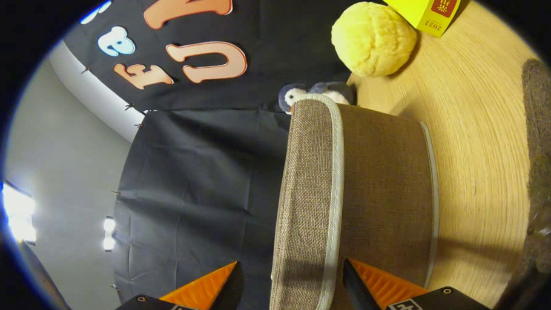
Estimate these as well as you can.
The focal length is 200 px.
the surface at (376, 197) z distance from camera: 156 mm
the surface at (267, 190) → the storage box at (384, 198) length: 809 mm
the surface at (159, 90) rearward offset from the storage box at (384, 198): 809 mm
the surface at (267, 190) observed depth: 939 mm
estimated depth of the surface at (209, 141): 1104 mm
